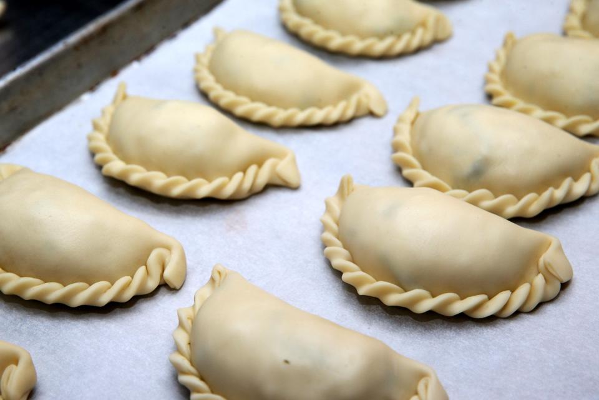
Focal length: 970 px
At its longest, the raw dough empanada at (438, 252) measures roughly 12.3 centimeters.
